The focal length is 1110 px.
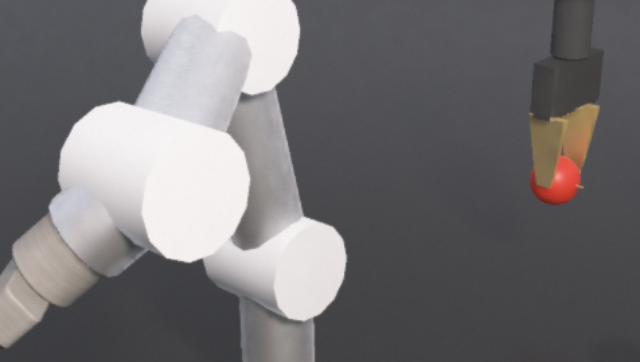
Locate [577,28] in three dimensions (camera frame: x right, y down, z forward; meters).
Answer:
(0.300, -0.178, 1.317)

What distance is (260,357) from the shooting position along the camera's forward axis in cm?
110.8

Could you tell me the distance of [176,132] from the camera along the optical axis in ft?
2.50

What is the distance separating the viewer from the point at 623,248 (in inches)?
63.62

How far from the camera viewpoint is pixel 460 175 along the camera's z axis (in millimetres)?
1928

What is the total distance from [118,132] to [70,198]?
6.1cm

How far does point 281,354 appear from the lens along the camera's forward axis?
3.618ft

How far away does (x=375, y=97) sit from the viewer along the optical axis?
2.42 m

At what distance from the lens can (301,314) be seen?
1.08 m

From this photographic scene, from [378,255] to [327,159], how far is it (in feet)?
1.47

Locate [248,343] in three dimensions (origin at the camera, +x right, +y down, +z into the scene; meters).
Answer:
(-0.072, 0.164, 1.114)

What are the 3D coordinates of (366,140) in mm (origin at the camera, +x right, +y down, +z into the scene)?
(88, -77, 2132)

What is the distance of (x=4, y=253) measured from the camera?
1.65 meters

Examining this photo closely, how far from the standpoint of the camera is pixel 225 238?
2.653ft

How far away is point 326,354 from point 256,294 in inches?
11.38
